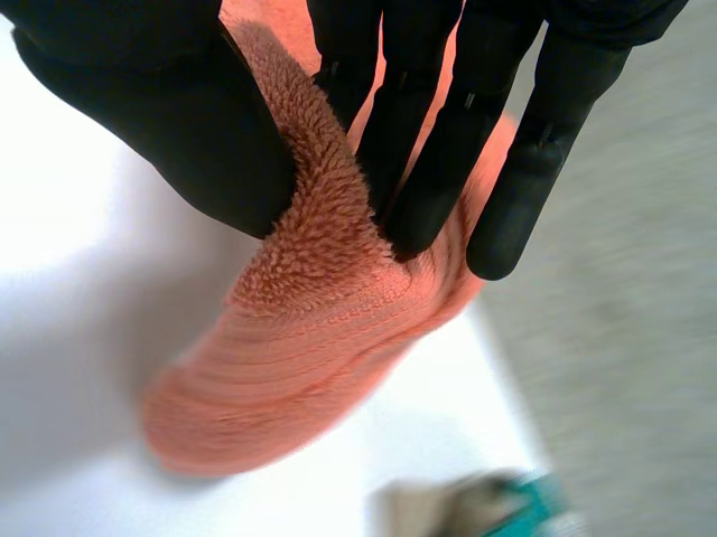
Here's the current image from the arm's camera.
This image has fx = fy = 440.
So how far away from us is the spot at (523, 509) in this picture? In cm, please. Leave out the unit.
29.6
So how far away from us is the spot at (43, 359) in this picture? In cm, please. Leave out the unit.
17.4
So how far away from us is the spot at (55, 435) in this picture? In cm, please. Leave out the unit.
16.8
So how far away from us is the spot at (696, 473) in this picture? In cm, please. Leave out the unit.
52.0
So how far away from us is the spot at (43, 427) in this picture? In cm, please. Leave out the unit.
16.7
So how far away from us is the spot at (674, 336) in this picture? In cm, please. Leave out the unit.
52.0
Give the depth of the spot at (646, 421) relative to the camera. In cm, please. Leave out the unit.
54.0
